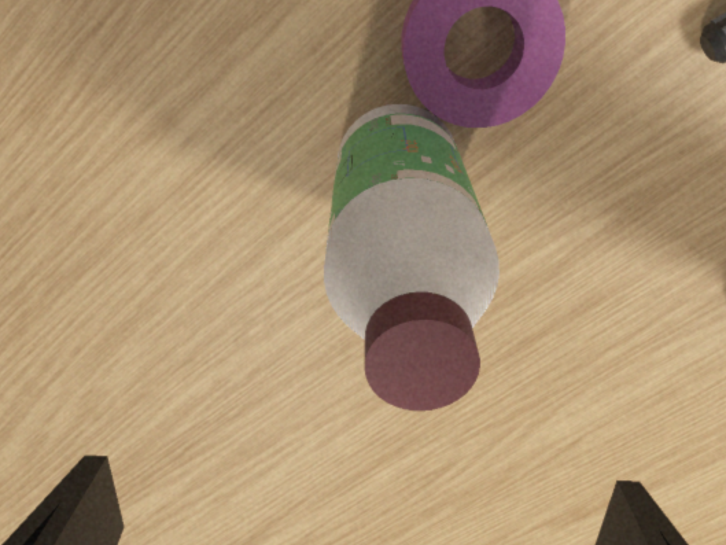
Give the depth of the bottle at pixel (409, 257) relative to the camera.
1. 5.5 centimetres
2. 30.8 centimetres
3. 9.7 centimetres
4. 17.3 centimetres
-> 4.
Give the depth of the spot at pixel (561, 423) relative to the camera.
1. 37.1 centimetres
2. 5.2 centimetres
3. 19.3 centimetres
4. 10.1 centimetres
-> 1.
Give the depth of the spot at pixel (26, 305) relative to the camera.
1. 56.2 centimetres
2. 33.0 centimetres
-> 2.
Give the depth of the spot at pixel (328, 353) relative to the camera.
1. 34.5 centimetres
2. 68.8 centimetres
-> 1.
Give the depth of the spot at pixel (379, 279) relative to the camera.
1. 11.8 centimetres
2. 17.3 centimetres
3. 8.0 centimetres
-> 2.
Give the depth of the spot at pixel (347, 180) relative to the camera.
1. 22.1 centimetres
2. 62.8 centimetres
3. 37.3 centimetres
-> 1.
